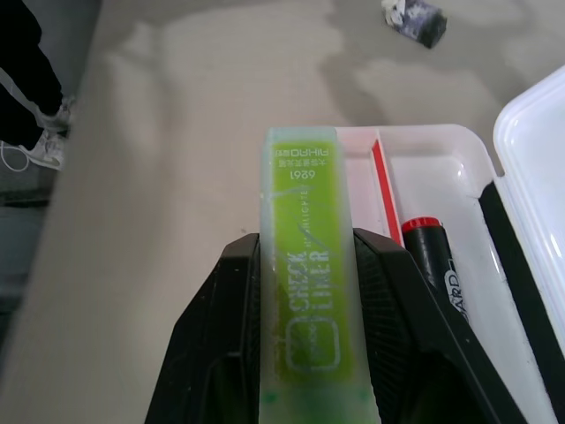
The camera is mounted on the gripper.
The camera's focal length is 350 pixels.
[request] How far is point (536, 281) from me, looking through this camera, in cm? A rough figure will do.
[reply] 14 cm.
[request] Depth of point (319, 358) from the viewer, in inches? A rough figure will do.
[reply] 3 in.
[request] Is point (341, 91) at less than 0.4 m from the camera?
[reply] Yes.
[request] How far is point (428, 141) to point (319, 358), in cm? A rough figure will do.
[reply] 14 cm.
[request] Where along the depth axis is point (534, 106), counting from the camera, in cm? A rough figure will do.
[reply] 15 cm.
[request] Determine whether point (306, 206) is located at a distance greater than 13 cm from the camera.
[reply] No.
